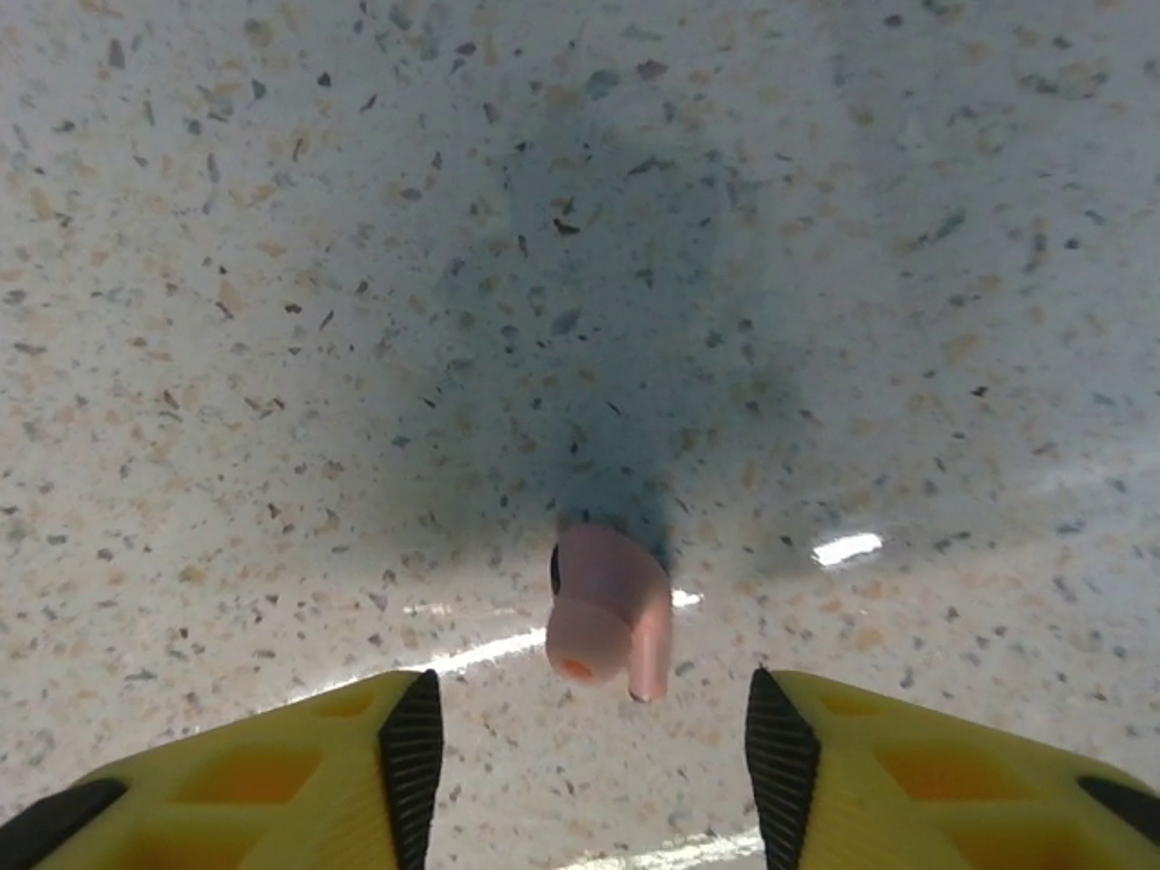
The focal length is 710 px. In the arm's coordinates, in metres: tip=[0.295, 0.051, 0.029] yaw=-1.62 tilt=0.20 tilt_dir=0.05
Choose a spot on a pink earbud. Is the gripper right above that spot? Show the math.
Pink earbud: pixel (611, 618)
Going straight down, the gripper lands at: (593, 689)
Offset right in the image ≈ 0.003 m
Offset up in the image ≈ 0.009 m
Image right, in the arm's axes = (cos(yaw), sin(yaw)) = (cos(-1.62), sin(-1.62)) = (-0.049, -0.999)
Image up, in the arm's axes = (-sin(yaw), cos(yaw)) = (0.999, -0.049)
Move = offset right × image right + offset up × image up = 0.003 × (-0.049, -0.999) + 0.009 × (0.999, -0.049) = (0.009, -0.003) m
Goal = tip + move = (0.295, 0.051) + (0.009, -0.003) = (0.304, 0.048) m
Length of the move = √(0.009² + (-0.003)²) = 0.009 m
Lined up (within 0.02 m)? 0.009 < 0.02, so yes
